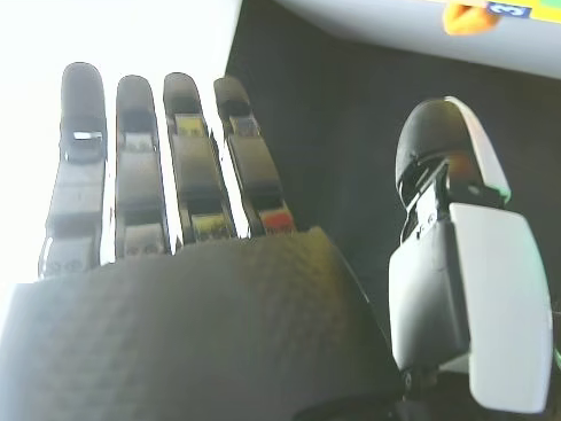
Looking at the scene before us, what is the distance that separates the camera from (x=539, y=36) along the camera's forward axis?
0.41 metres

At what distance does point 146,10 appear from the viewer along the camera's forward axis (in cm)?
41.4

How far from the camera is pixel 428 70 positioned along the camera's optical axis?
0.71 meters

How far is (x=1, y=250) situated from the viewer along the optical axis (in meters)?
0.39

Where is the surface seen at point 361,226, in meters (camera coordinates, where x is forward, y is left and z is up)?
(0.845, -0.189, -0.037)

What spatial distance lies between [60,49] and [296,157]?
0.50 metres

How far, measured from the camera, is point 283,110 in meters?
0.71

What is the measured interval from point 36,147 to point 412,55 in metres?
0.67

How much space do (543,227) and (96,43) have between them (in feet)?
2.73

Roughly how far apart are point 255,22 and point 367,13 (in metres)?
0.18

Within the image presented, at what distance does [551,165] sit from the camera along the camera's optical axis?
2.233ft

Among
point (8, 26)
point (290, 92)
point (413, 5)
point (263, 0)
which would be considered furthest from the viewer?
point (290, 92)

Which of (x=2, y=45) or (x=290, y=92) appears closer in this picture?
(x=2, y=45)

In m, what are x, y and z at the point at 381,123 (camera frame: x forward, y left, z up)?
(0.777, -0.218, 0.188)

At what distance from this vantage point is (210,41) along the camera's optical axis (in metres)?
0.49

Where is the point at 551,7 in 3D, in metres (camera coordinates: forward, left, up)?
(0.203, -0.162, 0.122)

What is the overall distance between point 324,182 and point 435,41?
377mm

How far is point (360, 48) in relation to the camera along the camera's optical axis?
2.438 ft

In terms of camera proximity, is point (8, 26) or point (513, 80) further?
point (513, 80)

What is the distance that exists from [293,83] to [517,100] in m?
0.44

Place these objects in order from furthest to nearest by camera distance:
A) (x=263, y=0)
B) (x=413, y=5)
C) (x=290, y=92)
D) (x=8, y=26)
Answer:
(x=290, y=92)
(x=263, y=0)
(x=413, y=5)
(x=8, y=26)

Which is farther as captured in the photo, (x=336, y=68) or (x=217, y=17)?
(x=336, y=68)

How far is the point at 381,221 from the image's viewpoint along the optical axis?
0.83m
